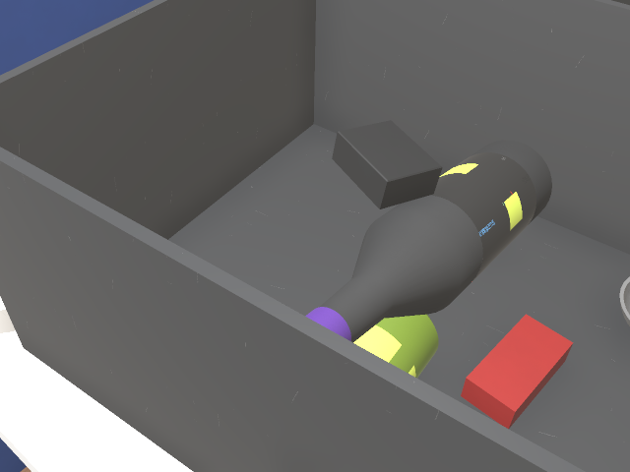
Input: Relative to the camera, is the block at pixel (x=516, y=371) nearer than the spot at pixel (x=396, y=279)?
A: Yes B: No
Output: B
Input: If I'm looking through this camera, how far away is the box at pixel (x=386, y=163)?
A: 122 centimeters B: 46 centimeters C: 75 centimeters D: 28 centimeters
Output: B
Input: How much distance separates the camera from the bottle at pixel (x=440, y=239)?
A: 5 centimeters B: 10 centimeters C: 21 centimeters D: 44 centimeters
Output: D
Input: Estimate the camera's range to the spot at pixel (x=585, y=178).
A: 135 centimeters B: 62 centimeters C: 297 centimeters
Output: B
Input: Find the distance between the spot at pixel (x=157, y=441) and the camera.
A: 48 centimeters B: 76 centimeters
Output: A
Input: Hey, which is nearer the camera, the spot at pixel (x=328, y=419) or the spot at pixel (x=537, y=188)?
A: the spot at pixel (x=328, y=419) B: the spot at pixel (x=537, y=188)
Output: A
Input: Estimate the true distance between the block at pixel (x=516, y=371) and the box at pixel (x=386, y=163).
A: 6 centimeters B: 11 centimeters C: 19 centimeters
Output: C
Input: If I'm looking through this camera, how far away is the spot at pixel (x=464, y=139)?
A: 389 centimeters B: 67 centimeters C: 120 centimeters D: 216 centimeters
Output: B
